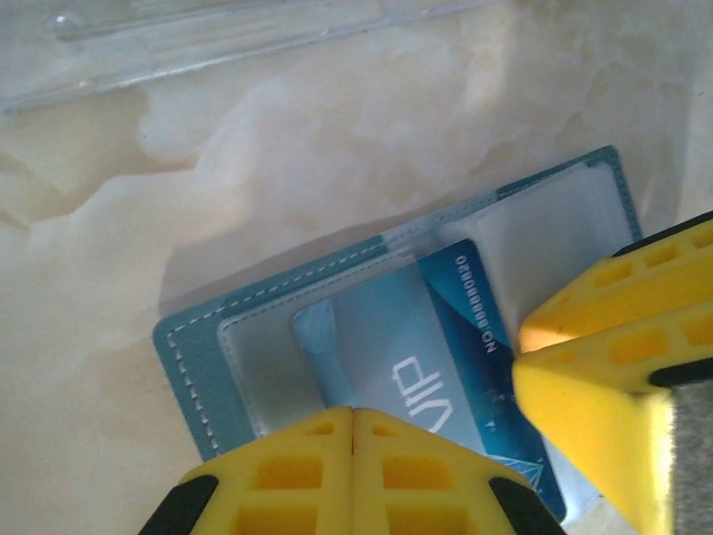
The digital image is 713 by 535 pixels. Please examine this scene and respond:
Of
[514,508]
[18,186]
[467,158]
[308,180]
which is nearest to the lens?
[514,508]

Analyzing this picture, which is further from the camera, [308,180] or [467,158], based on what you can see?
[467,158]

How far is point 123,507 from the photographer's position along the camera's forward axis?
0.288 ft

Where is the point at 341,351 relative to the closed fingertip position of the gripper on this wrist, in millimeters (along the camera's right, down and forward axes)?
(-3, -16, 8)

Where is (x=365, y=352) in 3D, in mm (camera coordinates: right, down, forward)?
(4, 19, 104)

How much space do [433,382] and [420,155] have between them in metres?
0.063

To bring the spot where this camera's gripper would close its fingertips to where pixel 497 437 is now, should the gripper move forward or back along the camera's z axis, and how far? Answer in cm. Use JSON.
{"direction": "forward", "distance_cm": 2.3}

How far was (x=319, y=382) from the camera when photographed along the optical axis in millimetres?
100

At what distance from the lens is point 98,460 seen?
0.285 ft

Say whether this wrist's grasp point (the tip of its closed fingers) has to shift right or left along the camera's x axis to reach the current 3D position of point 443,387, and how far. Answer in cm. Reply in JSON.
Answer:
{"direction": "right", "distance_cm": 2.3}

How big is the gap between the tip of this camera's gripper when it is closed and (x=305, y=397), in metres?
0.013

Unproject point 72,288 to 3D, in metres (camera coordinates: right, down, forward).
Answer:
(-0.056, 0.003, 0.087)

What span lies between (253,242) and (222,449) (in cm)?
4.6

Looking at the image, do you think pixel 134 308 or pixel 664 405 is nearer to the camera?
pixel 664 405

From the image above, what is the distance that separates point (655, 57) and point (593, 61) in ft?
0.130

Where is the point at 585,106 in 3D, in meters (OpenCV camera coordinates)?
(0.085, -0.059, 0.156)

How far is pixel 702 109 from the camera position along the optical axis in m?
0.188

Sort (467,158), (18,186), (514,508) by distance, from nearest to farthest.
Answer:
(514,508) → (18,186) → (467,158)

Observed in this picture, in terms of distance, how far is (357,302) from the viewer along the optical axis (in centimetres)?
10.5

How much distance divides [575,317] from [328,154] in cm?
7.7

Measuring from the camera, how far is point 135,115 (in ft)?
0.311

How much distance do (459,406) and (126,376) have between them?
0.079m

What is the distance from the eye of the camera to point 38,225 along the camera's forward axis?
0.282ft

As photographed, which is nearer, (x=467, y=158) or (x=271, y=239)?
(x=271, y=239)

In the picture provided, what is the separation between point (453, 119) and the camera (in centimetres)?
13.1

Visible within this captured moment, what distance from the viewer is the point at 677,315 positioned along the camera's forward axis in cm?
8.5

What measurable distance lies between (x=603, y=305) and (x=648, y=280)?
0.012 metres
